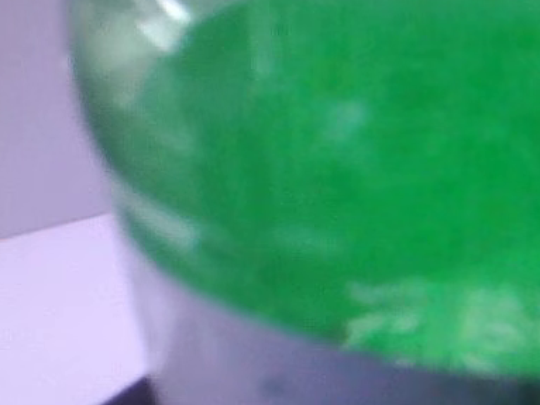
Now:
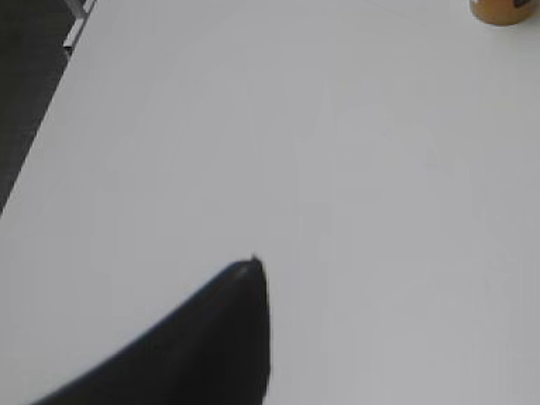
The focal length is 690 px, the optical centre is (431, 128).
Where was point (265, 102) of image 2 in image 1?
out of view
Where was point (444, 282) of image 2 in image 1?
out of view
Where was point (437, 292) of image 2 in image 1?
out of view
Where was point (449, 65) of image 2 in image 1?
out of view
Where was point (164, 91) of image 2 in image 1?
out of view
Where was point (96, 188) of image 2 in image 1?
out of view
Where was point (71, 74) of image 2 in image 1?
out of view
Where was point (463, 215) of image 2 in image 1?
out of view
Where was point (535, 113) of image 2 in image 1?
out of view
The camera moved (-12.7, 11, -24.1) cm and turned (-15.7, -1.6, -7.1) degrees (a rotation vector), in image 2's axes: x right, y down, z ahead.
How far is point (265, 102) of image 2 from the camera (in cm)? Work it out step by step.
Same point in image 1: out of view, so can't triangulate
Depth by eye ≈ 46.1 cm
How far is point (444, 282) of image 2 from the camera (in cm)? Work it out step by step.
Same point in image 1: out of view, so can't triangulate
Depth by eye ≈ 36.4 cm
